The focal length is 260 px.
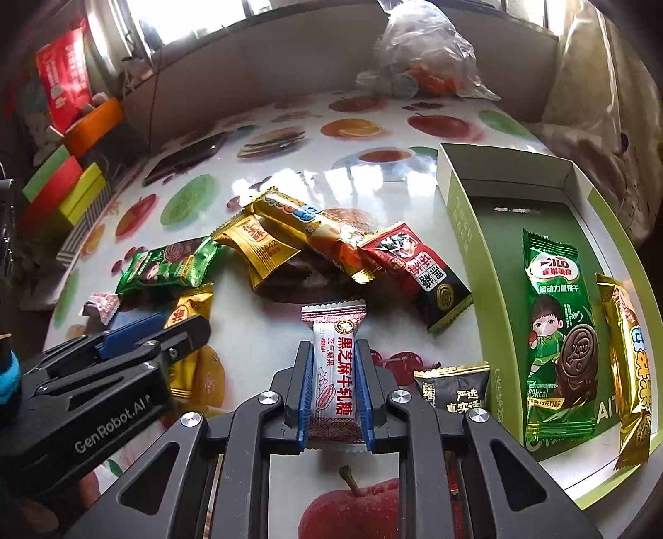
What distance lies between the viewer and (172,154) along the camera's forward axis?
0.368m

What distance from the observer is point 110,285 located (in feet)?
0.686

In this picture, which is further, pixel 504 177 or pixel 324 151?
pixel 324 151

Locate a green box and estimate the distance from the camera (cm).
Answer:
(477, 265), 12.2 cm

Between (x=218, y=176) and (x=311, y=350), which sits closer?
(x=311, y=350)

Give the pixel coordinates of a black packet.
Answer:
(452, 388)

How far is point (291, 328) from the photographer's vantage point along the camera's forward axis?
144 millimetres

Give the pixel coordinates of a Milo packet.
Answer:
(557, 340)

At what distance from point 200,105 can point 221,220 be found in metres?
0.451

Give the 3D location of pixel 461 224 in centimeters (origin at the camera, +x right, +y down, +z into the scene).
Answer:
(8.2, -3.6, 14.1)

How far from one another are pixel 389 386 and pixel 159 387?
0.083 metres

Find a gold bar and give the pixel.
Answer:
[628,369]

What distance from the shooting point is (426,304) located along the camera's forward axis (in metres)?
0.125

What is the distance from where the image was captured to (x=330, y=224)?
0.497ft

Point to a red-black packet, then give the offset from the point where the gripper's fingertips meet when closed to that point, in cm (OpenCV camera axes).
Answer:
(414,270), offset (4.3, -4.3, 0.0)

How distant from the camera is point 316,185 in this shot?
0.217m

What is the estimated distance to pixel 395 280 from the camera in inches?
5.27

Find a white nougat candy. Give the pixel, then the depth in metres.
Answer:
(335,373), 0.105 metres

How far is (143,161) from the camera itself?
448 mm

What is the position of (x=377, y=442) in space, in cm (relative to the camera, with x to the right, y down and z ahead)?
(1.4, 4.7, 6.4)

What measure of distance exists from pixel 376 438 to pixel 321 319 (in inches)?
2.68

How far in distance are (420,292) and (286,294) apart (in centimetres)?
8.0
